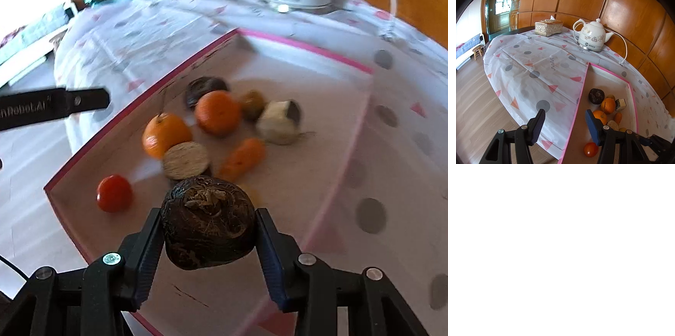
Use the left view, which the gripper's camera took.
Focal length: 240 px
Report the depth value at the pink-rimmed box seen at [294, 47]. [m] approximately 0.251 m
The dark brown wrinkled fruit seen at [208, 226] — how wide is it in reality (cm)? approximately 4.4 cm
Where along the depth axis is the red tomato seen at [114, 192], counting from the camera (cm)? approximately 16.5 cm
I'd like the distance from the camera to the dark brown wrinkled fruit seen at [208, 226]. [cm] approximately 9.9 cm
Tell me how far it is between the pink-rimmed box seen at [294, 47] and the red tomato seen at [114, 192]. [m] approximately 0.248 m
